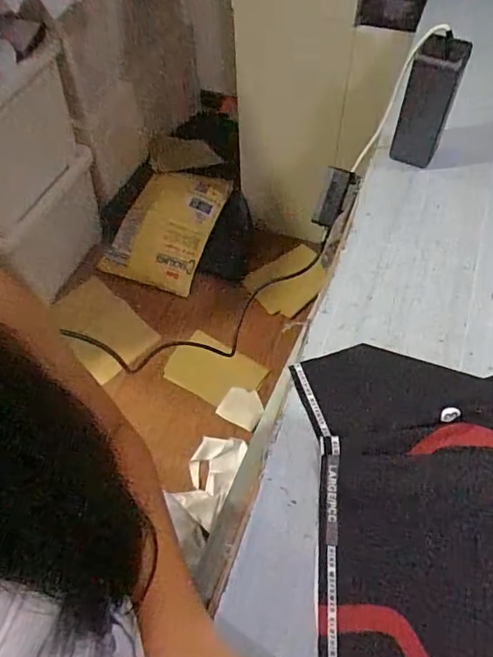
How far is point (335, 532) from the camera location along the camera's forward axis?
1.283ft

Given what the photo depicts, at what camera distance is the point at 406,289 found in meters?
0.52

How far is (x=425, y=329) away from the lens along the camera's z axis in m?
0.48

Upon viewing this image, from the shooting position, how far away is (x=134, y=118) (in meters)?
1.52

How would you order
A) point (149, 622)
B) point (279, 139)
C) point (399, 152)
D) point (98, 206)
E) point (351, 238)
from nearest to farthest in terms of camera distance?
point (149, 622) < point (351, 238) < point (399, 152) < point (98, 206) < point (279, 139)

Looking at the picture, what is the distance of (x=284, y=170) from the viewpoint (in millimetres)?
1867

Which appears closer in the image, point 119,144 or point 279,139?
point 119,144

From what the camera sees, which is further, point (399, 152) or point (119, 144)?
point (119, 144)

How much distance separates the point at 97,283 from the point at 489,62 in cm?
109.0

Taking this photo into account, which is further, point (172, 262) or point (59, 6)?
point (172, 262)

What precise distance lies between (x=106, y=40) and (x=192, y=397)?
90.0 cm

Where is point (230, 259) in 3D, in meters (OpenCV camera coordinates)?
(-0.047, -0.202, 1.469)

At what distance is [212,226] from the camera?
1.49m

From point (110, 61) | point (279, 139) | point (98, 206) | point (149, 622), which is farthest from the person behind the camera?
point (279, 139)

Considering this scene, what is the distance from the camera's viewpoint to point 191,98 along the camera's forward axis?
6.144ft

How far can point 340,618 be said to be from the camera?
358 mm

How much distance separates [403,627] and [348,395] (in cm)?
17.9

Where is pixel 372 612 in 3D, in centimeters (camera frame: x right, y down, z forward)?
(9.0, 20.2, 35.9)

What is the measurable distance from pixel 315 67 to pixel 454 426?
1.23 meters

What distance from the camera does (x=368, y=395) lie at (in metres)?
0.45

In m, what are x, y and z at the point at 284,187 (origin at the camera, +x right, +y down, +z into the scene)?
(0.145, -0.539, 1.927)

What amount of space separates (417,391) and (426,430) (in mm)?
36

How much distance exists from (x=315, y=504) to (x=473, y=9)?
40.44 inches
